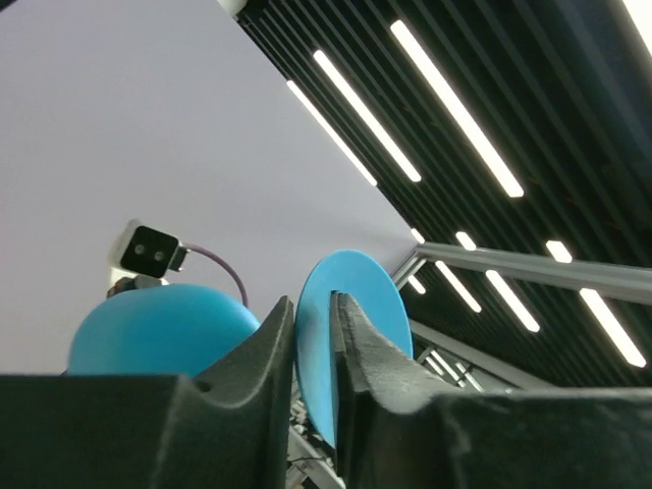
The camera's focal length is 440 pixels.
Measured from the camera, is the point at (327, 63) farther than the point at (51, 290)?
yep
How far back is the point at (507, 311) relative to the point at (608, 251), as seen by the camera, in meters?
1.47
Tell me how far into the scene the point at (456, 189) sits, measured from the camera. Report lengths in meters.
2.78
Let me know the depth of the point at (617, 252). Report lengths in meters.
2.18
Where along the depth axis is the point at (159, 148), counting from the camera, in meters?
0.82
